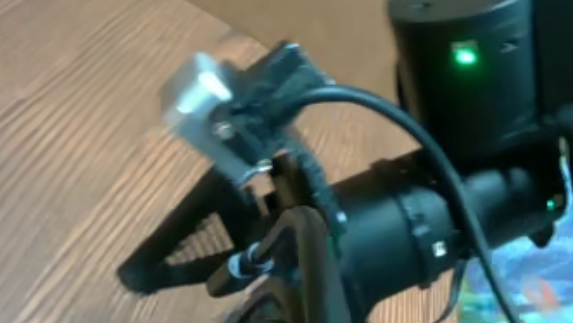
In camera coordinates, pixel (225, 118) has a depth of 20 centimeters.
In camera coordinates, pixel (102, 208) has a depth of 56 centimeters.
In camera coordinates, pixel (64, 92) has a depth of 64 centimeters.
In camera coordinates, pixel (30, 164) has a depth of 56 centimeters.
In camera coordinates, pixel (26, 297) has a depth of 47 centimeters.
In camera coordinates, pixel (271, 23) has a depth of 85 centimeters.
From the viewpoint of this photo, pixel (454, 90) is 20 centimeters away.
Taking depth into account, pixel (454, 90) and pixel (64, 92) are 53 centimeters apart.
